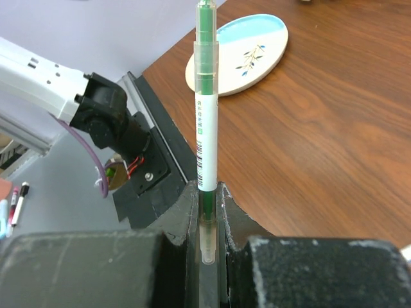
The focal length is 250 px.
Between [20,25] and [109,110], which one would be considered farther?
[20,25]

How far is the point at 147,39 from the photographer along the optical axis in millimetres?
627

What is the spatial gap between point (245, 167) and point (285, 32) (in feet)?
0.857

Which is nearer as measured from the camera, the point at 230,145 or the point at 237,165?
the point at 237,165

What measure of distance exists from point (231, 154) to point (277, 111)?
92mm

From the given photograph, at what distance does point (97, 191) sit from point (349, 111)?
0.442m

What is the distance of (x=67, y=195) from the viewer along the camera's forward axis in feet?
1.714

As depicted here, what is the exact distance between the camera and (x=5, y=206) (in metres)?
0.606

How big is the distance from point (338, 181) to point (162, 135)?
1.025ft

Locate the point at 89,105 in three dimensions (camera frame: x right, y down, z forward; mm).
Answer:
(-165, -71, 342)

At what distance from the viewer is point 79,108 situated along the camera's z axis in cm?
34.0

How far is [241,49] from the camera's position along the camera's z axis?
481 millimetres

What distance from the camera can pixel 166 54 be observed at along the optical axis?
2.100ft

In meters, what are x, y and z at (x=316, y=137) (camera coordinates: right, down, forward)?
(0.137, -0.027, 0.326)

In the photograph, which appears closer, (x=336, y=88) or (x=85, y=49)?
(x=336, y=88)

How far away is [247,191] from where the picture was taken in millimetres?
334

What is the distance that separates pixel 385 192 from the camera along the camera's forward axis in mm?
257
